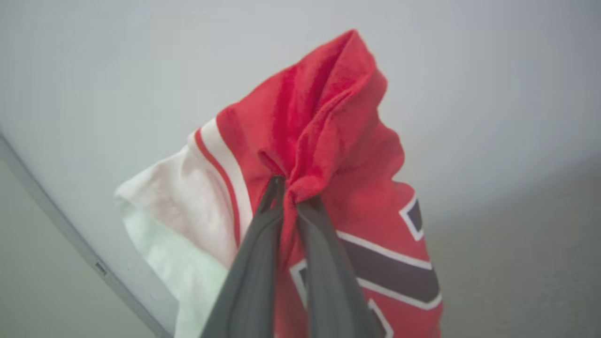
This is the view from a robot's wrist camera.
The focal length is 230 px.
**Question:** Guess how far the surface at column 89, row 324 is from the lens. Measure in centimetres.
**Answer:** 45.4 cm

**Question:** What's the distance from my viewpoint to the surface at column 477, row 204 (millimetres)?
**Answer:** 527 mm

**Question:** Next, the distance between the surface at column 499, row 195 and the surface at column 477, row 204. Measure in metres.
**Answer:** 0.057 m

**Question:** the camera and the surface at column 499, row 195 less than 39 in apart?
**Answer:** Yes

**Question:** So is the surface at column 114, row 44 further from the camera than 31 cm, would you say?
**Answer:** Yes

